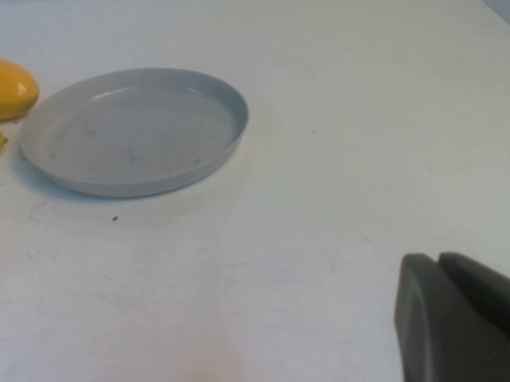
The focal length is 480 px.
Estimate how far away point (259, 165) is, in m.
0.394
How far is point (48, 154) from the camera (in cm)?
40.2
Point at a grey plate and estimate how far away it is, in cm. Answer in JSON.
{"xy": [136, 135], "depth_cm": 42.7}
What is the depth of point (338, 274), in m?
0.303
